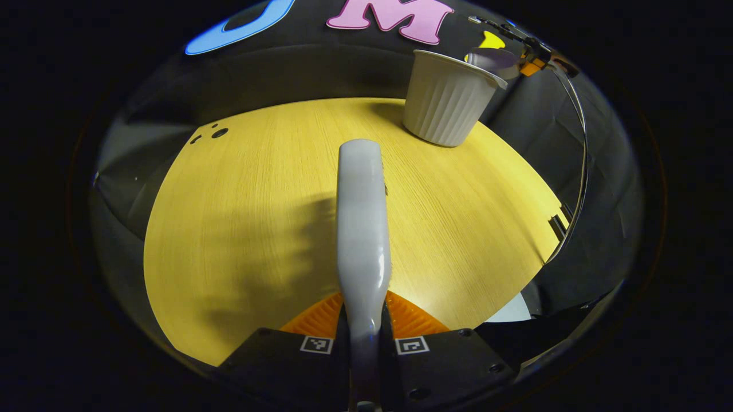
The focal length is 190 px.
Q1. How much extra distance from the camera does the surface at (x=377, y=86) have compared with the surface at (x=314, y=192)? Answer in mm. Return JSON.
A1. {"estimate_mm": 215}

Q2. How much extra distance from the camera does the surface at (x=460, y=218) have compared with the surface at (x=244, y=325)? Answer in mm. Return JSON.
A2. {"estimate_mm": 137}

Q3. How much extra distance from the camera does the surface at (x=501, y=181) have compared with the surface at (x=475, y=103)? Answer in mm. Return JSON.
A3. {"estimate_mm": 99}

Q4. If you measured straight from the surface at (x=314, y=192) to the surface at (x=475, y=103) with a ruler, what would you get? Answer in mm. Return JSON.
A4. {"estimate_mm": 371}

Q5. Give an estimate of the distance between the surface at (x=244, y=325) and the surface at (x=377, y=86). Answer in mm. Return JSON.
A5. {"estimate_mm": 740}

Q6. Given 200 millimetres, is the surface at (x=404, y=120) nearer the camera than that? Return JSON.
A6. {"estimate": false}

